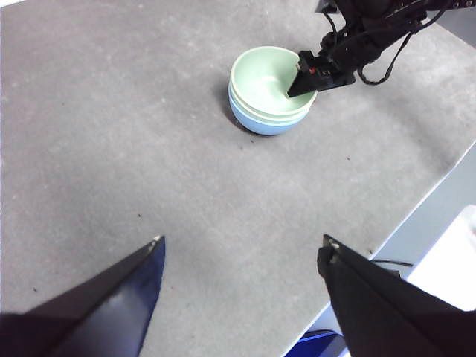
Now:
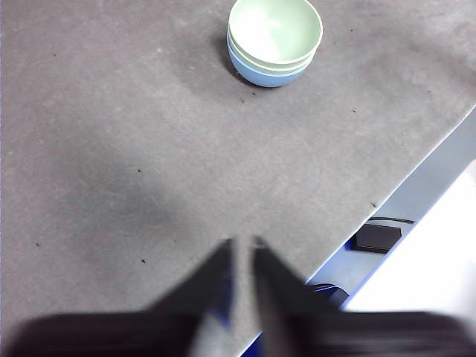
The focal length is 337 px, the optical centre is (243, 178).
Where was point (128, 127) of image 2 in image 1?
[130, 173]
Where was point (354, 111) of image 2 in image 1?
[348, 158]
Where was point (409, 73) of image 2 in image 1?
[400, 123]
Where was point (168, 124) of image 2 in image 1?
[169, 170]
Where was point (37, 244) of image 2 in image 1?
[35, 289]
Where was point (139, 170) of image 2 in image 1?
[139, 215]
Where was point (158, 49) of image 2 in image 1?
[163, 99]
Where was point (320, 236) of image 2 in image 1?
[318, 283]
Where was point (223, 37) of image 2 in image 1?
[224, 89]
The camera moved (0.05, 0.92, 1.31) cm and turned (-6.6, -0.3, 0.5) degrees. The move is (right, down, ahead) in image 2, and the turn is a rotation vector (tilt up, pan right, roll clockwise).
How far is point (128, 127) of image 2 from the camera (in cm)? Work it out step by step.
Same point in image 1: (130, 173)
Lens distortion: small
With the camera's turn undone = (130, 173) rotated by (6.6, 0.3, -0.5) degrees = (131, 135)
Parallax in y = 135 - 127 = 8 px, too small to triangulate
Estimated depth ≈ 48.4 cm
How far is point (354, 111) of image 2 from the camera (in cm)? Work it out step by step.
Same point in image 1: (348, 158)
Lens distortion: small
With the camera's turn undone = (348, 158) rotated by (6.6, 0.3, -0.5) degrees = (351, 118)
Parallax in y = 118 - 111 = 7 px, too small to triangulate
Estimated depth ≈ 55.7 cm
